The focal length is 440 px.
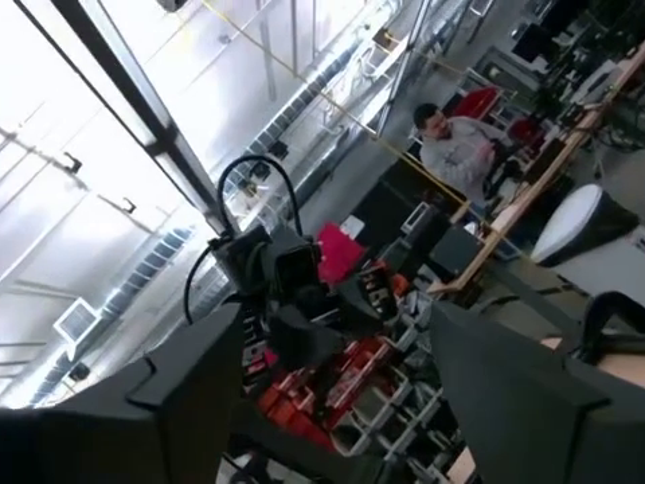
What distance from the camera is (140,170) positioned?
350.4cm

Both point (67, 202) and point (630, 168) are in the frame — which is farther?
point (630, 168)

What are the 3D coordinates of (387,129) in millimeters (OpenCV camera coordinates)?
(704, -1238, 4852)

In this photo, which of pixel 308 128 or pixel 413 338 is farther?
pixel 308 128

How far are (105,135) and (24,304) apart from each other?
5.110ft

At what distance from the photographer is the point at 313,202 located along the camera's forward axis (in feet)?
15.794

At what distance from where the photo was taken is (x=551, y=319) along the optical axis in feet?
8.048

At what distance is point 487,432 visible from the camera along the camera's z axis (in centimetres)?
8.3

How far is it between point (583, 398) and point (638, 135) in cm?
320.1

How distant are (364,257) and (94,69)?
1.511 metres

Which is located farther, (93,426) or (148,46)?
(148,46)

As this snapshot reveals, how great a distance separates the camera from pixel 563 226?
6.612 feet

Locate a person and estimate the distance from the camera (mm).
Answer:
[461, 135], 2849 mm

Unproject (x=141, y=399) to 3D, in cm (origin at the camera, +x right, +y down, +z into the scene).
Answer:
(-2.5, 2.2, 5.8)

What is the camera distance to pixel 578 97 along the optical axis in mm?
2567

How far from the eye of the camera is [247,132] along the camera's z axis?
428.4cm

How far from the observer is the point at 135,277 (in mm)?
3864

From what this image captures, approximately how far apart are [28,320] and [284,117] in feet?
9.731
